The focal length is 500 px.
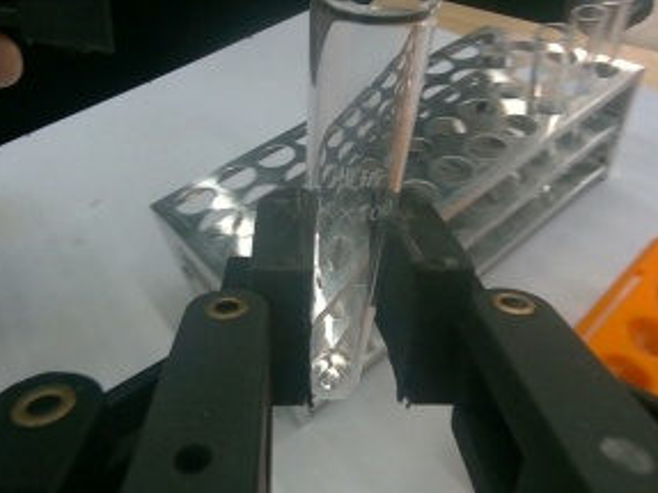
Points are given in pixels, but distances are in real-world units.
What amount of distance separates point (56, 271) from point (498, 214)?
267 mm

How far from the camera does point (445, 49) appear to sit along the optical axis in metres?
0.31

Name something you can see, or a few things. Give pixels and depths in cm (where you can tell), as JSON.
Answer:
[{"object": "clear glass test tube", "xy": [365, 134]}, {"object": "metal rack", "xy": [459, 157], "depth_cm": 22.9}]

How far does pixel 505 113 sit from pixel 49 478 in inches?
9.78

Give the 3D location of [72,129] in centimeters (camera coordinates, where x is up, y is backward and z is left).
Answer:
(10.6, -43.6, 23.2)

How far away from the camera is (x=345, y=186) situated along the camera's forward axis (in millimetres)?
76

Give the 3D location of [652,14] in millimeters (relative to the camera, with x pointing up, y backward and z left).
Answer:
(876, -1912, -1219)

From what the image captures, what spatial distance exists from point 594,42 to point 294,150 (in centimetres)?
15.2

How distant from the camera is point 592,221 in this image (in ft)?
0.96

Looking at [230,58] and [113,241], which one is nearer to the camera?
[113,241]

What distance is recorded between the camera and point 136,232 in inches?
12.92

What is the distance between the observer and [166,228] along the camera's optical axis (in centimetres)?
22.7

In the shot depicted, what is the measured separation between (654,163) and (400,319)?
31.0 centimetres

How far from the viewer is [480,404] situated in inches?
2.97

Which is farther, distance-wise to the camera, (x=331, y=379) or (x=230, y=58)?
(x=230, y=58)

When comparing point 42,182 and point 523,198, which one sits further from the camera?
point 42,182

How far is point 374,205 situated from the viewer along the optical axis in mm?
79

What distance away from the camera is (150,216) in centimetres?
33.8
